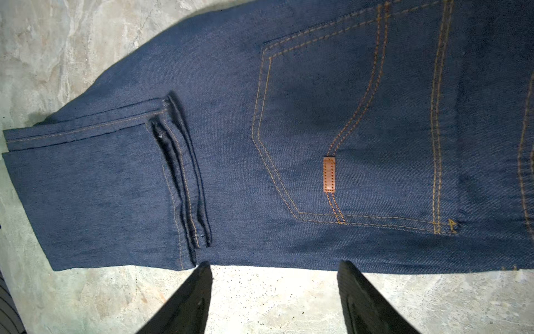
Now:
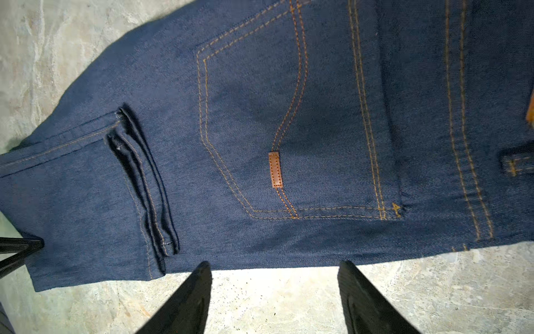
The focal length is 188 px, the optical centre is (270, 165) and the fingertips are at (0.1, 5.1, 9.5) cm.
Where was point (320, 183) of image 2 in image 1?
[374, 192]
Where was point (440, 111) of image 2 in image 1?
[512, 135]
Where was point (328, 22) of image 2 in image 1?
[414, 35]
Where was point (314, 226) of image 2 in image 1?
[362, 233]
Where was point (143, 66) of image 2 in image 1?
[201, 56]
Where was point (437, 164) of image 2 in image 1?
[500, 185]
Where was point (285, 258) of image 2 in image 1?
[325, 261]
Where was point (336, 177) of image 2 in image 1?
[394, 188]
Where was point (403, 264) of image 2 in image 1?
[444, 277]
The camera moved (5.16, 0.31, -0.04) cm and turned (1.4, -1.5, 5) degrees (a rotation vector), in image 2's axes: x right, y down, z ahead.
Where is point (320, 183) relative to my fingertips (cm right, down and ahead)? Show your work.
Same point in image 1: (374, 192)
Lens distortion: small
Without the rotation = (374, 192) rotated by (-1.4, 1.5, -5) degrees = (383, 188)
Parallax in x = 383 - 320 = 63 px
Pixels from centre = 383 - 270 = 113 px
Depth = (focal length × move right - pixels from centre × move ahead) / parallax = (188 × 5.16 - 113 × (-0.04)) / 63 = (970.08 - (-4.52)) / 63 = 974.6 / 63 = 15.5 cm
Right of the camera = (x - centre x) × depth / focal length = (320 - 270) × 15.5 / 188 = 4.1 cm
Down from the camera = (y - centre y) × depth / focal length = (183 - 165) × 15.5 / 188 = 1.5 cm
From the fingertips = (right, down, depth) - fingertips = (4.1, 1.5, 15.5) - (0.1, 5.1, 9.5) = (4.0, -3.6, 6.0) cm
Between the fingers? no
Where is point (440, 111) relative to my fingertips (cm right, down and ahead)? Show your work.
Same point in image 1: (512, 135)
Lens distortion: small
Without the rotation = (512, 135) rotated by (-1.4, 1.5, -5) degrees = (521, 117)
Parallax in x = 521 - 440 = 81 px
Pixels from centre = 521 - 270 = 251 px
Depth = (focal length × move right - pixels from centre × move ahead) / parallax = (188 × 5.16 - 251 × (-0.04)) / 81 = (970.08 - (-10.04)) / 81 = 980.12 / 81 = 12.1 cm
Right of the camera ≈ 11.0 cm
Down from the camera ≈ -3.3 cm
From the fingertips = (right, down, depth) - fingertips = (11.0, -3.3, 12.1) - (0.1, 5.1, 9.5) = (10.9, -8.4, 2.6) cm
Between the fingers? no
